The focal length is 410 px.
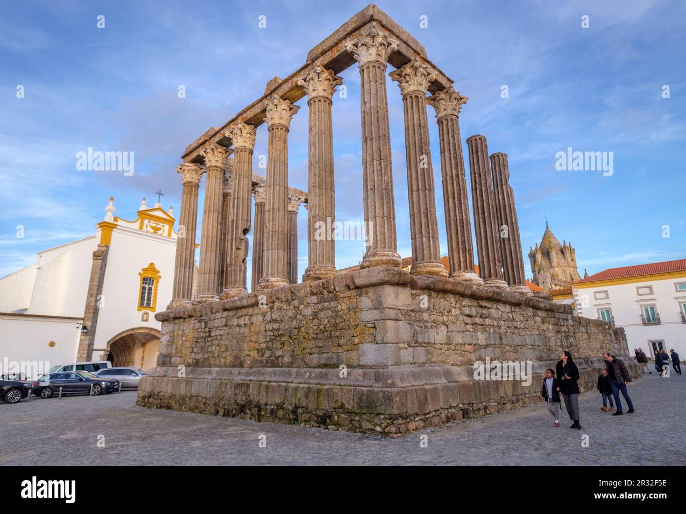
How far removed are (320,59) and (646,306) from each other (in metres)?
35.4

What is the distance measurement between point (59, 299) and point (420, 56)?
81.4 feet

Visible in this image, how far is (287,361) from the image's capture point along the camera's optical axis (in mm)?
9042

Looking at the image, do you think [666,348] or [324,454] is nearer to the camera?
[324,454]

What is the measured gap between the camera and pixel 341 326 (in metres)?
7.99

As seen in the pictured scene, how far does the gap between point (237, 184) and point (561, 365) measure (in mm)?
10370

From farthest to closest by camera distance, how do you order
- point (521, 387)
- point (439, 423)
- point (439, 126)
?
point (439, 126) → point (521, 387) → point (439, 423)

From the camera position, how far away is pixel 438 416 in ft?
23.8

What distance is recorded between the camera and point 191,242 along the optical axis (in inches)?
591

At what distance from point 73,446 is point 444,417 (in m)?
6.24

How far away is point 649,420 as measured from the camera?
7.70m

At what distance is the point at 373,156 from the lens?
9.02 metres

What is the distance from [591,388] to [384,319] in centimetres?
1061

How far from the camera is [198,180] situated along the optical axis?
16058mm

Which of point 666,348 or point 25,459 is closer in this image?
point 25,459

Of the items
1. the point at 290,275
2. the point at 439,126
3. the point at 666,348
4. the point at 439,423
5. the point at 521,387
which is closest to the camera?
the point at 439,423

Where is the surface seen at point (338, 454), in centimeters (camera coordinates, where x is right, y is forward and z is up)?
(-6, 553, -267)

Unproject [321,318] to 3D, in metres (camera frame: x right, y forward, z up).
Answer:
(-0.45, 8.48, -1.27)

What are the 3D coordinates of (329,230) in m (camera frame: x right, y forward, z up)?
(-0.32, 9.88, 0.64)

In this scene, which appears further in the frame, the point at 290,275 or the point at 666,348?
the point at 666,348

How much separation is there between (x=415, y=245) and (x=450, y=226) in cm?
204

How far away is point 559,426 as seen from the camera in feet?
23.6

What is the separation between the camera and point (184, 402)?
1153 cm
